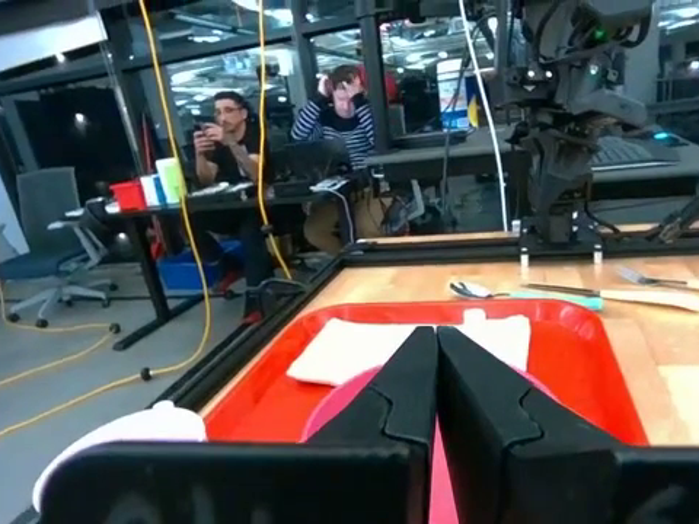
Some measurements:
(1) Let me know the depth of the surface at 287,226. (Unit: centimetres) Round it. Don't use digits.
Solution: three hundred eight centimetres
(2) How far back from the lens is the surface at 213,334 (centimetres)? Round it. Don't use digits.
Solution: three hundred twenty-four centimetres
(3) How far into the scene is the surface at 185,456, counting from the camera (centimetres)? Round it. Don't use digits.
Solution: four centimetres
